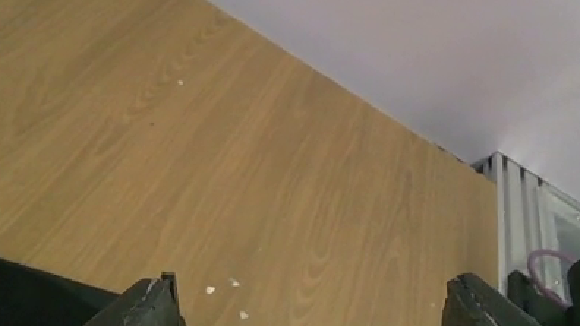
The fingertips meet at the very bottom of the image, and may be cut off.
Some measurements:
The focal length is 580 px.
up or down, end-effector frame, gripper line to the black phone located at (8, 312), how far
(in inches) Positive means up.
Answer:
-7.5
gripper pushed 3 inches where it points... still short of the black phone located at (8, 312)? Yes or no?
Answer:
yes
Estimate how far the black phone located at (8, 312) sits to the left or right of the gripper tips. (in inches) Use signs: + is right.
Answer:
-7.1
